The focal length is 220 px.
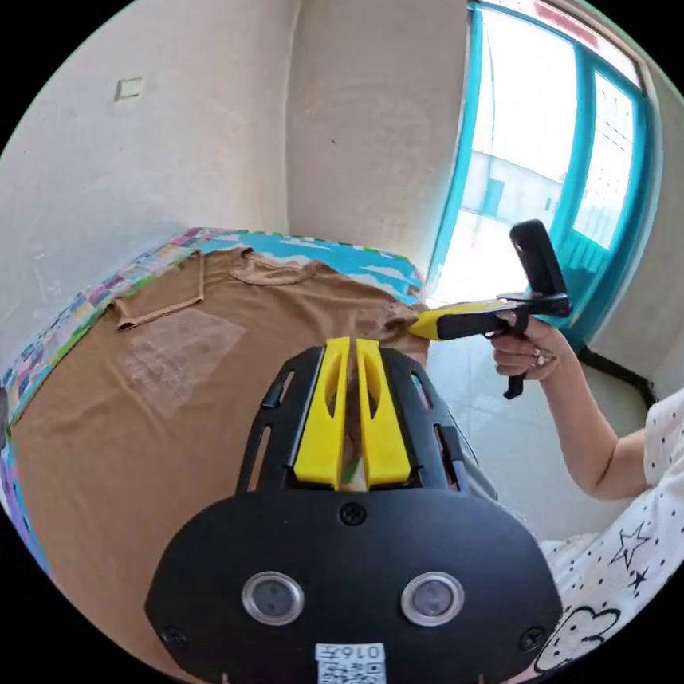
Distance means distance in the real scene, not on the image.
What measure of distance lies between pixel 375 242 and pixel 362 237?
100 mm

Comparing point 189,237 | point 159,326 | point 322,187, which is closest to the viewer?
point 159,326

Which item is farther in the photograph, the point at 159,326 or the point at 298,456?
the point at 159,326

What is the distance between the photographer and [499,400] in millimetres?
1113

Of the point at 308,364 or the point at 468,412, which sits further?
the point at 468,412

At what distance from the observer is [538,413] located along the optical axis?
1036mm

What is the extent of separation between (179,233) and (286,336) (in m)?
0.866

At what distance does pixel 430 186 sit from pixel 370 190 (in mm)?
364

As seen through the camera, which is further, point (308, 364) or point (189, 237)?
point (189, 237)

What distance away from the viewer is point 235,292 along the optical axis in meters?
0.434

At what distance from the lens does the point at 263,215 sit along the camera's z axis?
125.9 centimetres

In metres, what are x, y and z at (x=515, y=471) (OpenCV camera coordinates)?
(0.869, 0.671, 0.811)

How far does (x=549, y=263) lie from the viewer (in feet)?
0.497

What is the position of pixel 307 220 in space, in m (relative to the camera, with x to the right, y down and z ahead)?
(-0.259, -0.862, 1.453)

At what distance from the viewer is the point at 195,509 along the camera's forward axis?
0.567ft

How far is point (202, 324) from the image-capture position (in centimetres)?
36.6

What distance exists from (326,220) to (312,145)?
0.524 m

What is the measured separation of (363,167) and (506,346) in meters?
1.384

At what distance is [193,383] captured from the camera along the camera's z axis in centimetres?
28.3

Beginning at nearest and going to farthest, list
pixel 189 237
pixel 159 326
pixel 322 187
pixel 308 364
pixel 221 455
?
pixel 308 364
pixel 221 455
pixel 159 326
pixel 189 237
pixel 322 187

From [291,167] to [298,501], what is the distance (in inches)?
67.24

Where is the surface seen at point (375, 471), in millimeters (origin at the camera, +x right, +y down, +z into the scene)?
(9, 39, 61)

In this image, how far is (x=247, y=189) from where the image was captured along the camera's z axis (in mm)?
1048
